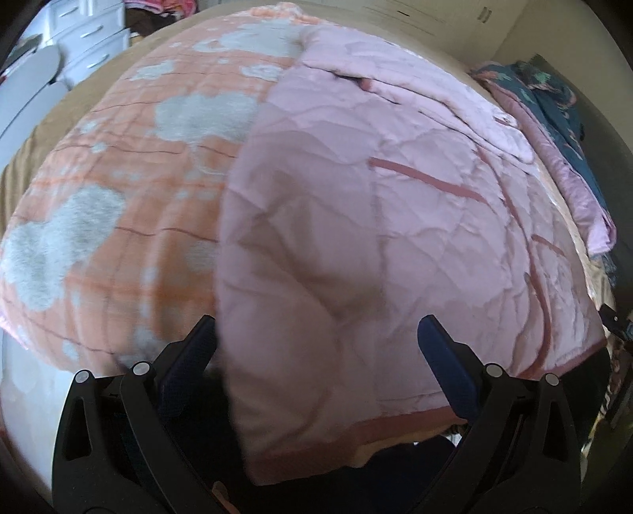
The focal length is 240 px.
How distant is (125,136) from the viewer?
0.16 meters

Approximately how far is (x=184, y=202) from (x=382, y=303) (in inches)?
5.58

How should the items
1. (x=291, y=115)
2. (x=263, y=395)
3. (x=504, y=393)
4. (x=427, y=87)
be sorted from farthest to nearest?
(x=427, y=87) > (x=291, y=115) > (x=263, y=395) > (x=504, y=393)

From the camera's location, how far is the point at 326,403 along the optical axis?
0.09 m

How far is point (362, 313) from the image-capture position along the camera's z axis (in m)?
0.13

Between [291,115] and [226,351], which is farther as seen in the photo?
[291,115]

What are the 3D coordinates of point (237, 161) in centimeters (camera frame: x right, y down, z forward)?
(-5.3, -6.1, 15.1)

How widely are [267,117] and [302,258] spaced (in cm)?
12.8

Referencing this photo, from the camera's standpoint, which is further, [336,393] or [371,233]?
[371,233]

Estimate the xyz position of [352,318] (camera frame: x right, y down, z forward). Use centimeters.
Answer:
(1.9, 3.4, 12.3)

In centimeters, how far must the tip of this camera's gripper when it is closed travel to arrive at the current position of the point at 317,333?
2.3

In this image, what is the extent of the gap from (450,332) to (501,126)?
418 millimetres

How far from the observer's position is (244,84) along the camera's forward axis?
9.19 inches

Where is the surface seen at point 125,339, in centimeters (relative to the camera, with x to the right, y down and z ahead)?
(-10.8, 4.9, 9.9)

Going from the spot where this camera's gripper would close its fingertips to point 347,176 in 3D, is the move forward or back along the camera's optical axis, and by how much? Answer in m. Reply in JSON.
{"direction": "forward", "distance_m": 0.023}

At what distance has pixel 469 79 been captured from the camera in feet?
2.74

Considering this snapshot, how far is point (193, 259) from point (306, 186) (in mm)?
80

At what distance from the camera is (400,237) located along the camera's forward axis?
14.7cm

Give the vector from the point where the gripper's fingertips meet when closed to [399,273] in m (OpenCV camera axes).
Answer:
(0.049, -0.022, 0.008)

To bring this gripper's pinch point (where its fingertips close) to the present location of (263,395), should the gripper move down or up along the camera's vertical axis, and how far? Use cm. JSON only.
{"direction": "down", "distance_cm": 2.2}

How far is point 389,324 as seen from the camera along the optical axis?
0.13 meters

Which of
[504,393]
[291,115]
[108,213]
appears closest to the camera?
[504,393]

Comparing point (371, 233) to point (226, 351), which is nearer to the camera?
point (226, 351)

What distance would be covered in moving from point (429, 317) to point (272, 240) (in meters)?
0.08

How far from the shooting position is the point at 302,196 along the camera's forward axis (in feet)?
0.45

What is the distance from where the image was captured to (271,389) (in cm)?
8.6

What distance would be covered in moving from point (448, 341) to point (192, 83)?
342mm
